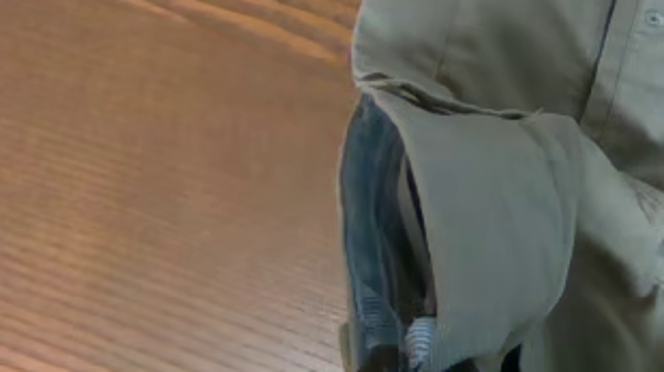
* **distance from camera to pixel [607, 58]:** 12.0 inches
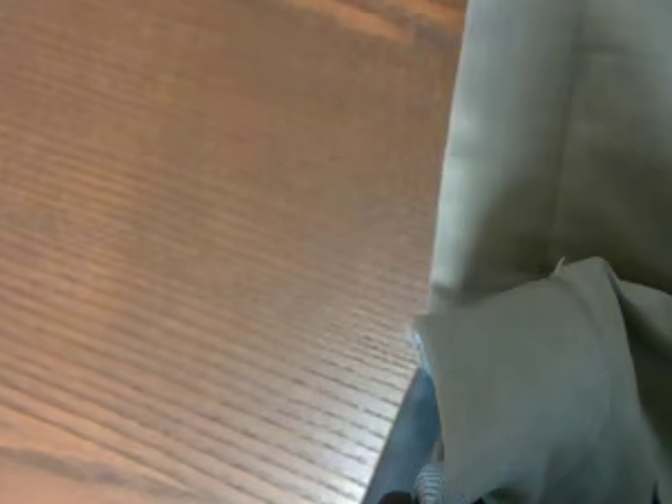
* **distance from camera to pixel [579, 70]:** 9.0 inches
